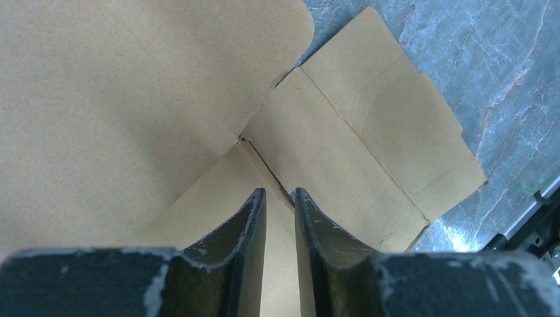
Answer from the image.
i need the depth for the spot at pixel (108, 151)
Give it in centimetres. 17.5 centimetres
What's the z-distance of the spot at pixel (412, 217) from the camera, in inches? 9.7 inches
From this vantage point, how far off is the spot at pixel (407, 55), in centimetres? 22.4 centimetres
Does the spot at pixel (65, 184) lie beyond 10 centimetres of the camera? yes
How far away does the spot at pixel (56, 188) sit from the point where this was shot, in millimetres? 168 millimetres
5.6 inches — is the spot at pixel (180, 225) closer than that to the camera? no
